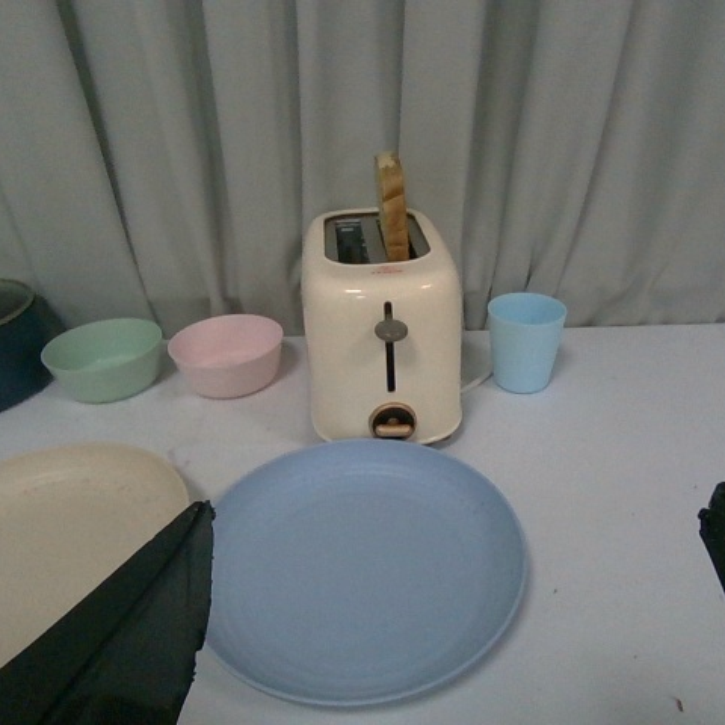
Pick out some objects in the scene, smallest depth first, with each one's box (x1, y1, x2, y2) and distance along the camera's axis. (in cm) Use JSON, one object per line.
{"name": "blue plate", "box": [207, 440, 527, 705], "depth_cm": 41.6}
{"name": "cream toaster", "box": [302, 208, 462, 444], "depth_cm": 44.7}
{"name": "bread slice", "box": [375, 153, 409, 261], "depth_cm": 51.5}
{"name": "light blue cup", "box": [488, 292, 566, 393], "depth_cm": 56.9}
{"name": "pink bowl", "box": [168, 314, 284, 399], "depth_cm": 67.9}
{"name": "green bowl", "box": [41, 319, 163, 403], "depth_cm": 68.0}

